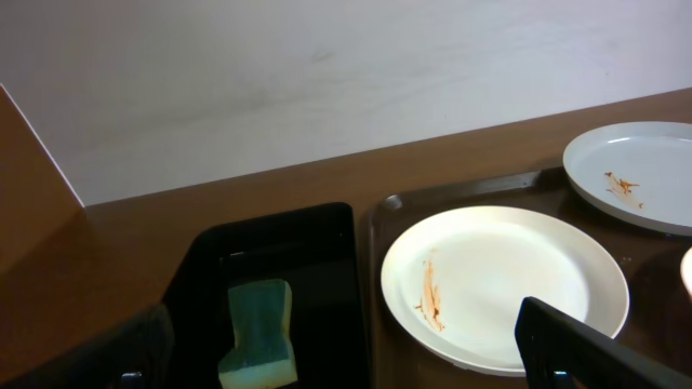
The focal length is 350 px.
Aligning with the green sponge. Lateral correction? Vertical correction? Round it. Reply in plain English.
6 centimetres to the left and 15 centimetres down, roughly.
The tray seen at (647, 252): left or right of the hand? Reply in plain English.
I'd say right.
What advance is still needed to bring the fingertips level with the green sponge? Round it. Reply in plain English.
About 10 centimetres.
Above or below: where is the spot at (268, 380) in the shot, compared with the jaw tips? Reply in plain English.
The spot at (268, 380) appears below the jaw tips in the shot.
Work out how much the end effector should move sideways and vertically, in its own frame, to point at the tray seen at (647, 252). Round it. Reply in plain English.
The sideways and vertical offset from the gripper's axis to the tray seen at (647, 252) is 26 centimetres to the right and 11 centimetres down.
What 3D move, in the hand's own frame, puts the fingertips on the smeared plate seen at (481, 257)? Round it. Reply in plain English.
The hand-frame displacement from the fingertips to the smeared plate seen at (481, 257) is 13 centimetres to the right, 13 centimetres down and 21 centimetres forward.
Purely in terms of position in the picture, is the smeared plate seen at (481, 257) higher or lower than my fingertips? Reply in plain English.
The smeared plate seen at (481, 257) is higher in the picture.
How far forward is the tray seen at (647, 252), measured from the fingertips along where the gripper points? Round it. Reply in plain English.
18 centimetres forward.
